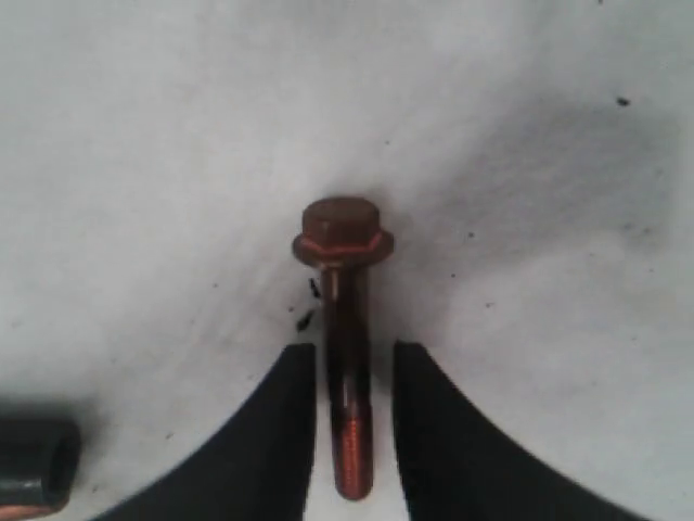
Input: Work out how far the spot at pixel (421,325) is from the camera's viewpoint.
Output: The spot at pixel (421,325) is at a depth of 12.9 cm.
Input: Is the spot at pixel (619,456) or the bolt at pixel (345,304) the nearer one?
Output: Of the spot at pixel (619,456) and the bolt at pixel (345,304), nearest the camera position is the bolt at pixel (345,304).
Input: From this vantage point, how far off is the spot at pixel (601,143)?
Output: Seen from the camera, the spot at pixel (601,143) lies at a depth of 11.6 cm.
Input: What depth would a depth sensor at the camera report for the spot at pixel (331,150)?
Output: In camera coordinates, the spot at pixel (331,150) has a depth of 11.4 cm.
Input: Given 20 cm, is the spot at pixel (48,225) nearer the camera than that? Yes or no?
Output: yes
